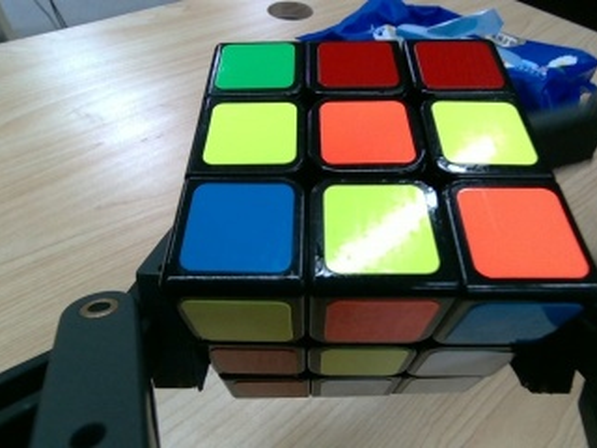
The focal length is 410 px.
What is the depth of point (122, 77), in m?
0.332
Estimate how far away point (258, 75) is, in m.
0.081
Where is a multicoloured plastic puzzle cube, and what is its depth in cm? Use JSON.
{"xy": [379, 256], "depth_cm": 6.0}
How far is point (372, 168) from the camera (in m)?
0.068
